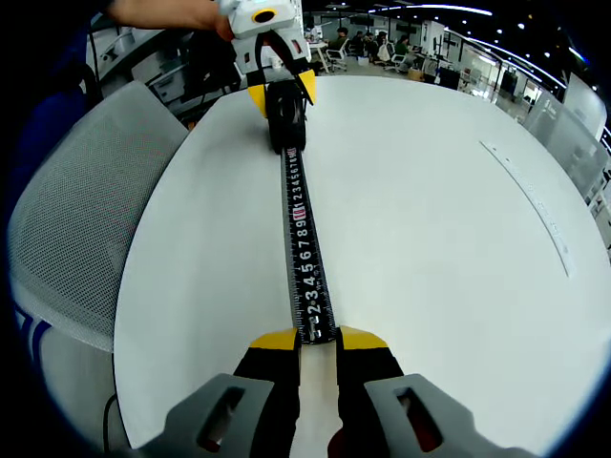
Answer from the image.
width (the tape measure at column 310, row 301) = 0.025 m
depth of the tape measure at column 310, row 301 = 0.124 m
